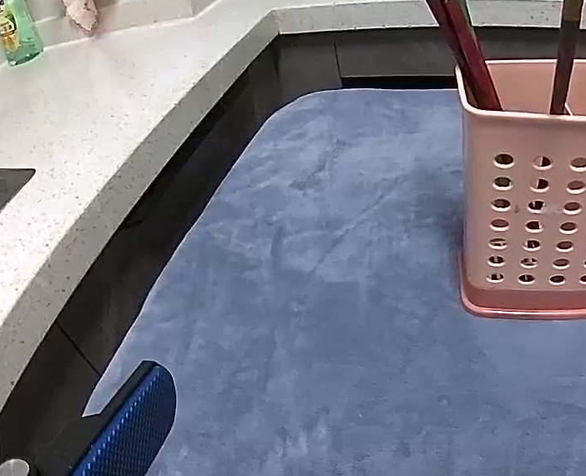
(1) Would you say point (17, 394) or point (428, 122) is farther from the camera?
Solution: point (428, 122)
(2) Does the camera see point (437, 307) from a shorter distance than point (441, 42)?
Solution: yes
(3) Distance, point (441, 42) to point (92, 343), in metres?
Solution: 0.556 m
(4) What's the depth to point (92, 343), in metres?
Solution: 0.420 m
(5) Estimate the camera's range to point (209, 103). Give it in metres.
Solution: 0.550 m
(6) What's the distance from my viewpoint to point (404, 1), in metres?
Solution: 0.602 m
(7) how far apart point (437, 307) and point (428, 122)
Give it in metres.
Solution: 0.225 m
